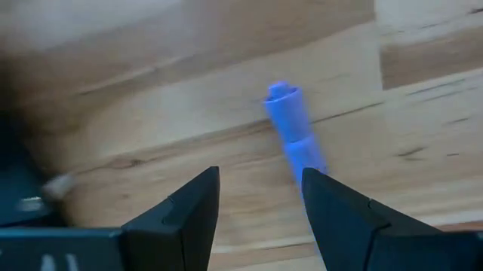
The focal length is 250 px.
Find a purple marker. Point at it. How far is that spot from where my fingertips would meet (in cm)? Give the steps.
Where the fingertips would meet: at (265, 180), depth ≈ 11.0 cm
Purple marker: at (284, 102), depth ≈ 11.5 cm
Forward = object depth - fingertip depth = 11.5 - 11.0 = 0.5 cm
Right of the fingertips ≈ 0.9 cm
Down from the fingertips ≈ -3.6 cm
Straight-line distance = √(forward² + right² + down²) = √(0.5² + 0.9² + (-3.6)²) = 3.7 cm
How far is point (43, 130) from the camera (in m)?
0.150
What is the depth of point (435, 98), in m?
0.114
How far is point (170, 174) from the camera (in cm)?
15.1
